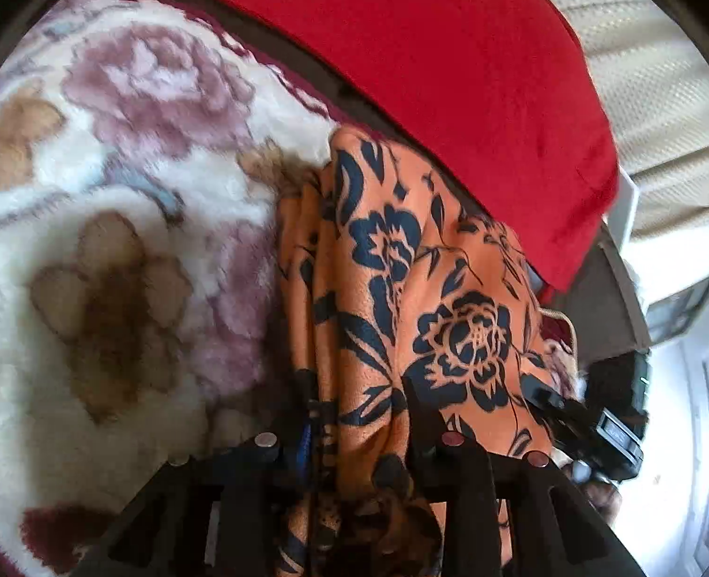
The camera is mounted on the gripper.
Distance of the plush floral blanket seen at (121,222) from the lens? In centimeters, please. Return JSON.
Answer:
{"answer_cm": 8.0}
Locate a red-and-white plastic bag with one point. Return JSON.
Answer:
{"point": null}
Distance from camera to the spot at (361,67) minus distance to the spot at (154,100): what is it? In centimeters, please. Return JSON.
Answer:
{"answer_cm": 15.9}
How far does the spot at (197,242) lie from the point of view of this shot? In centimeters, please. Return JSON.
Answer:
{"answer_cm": 10.8}
